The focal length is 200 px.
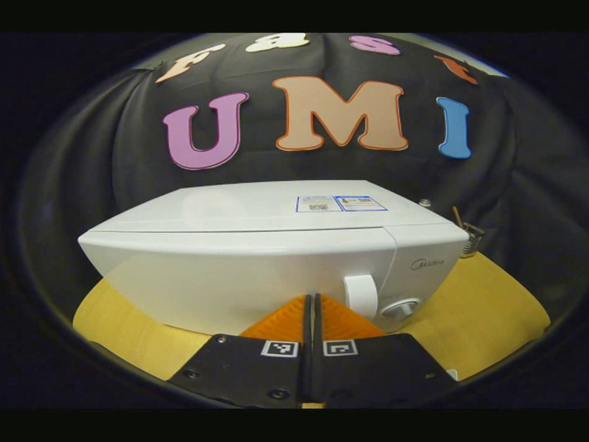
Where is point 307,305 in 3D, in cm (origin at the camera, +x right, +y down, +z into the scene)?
(0.7, 6.3, 11.7)

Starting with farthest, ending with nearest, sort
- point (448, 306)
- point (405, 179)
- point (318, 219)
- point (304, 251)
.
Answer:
point (405, 179), point (448, 306), point (318, 219), point (304, 251)

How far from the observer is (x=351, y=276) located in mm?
124

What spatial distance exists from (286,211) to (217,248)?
0.08m

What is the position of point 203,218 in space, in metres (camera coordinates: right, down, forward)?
(-0.084, -0.002, 0.166)

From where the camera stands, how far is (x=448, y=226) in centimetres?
12.7

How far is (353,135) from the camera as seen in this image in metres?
0.45

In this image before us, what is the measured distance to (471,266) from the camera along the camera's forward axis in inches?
12.97

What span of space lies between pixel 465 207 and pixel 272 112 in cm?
62.2

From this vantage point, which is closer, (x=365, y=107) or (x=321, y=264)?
(x=321, y=264)

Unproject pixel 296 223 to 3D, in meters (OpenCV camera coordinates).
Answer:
(0.002, 0.002, 0.145)

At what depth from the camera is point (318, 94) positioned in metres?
0.41

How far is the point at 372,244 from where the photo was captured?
0.369ft

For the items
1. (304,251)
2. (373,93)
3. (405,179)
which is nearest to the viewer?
(304,251)

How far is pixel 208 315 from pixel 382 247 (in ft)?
0.57

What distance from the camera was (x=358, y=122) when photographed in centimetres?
43.3

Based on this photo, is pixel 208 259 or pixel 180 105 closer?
pixel 208 259

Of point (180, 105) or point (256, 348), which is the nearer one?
point (256, 348)

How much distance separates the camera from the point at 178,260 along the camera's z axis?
0.12 meters

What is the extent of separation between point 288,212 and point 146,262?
136 millimetres

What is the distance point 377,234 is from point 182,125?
0.62m

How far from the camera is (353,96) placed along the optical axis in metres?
0.40

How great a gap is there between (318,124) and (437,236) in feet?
1.45
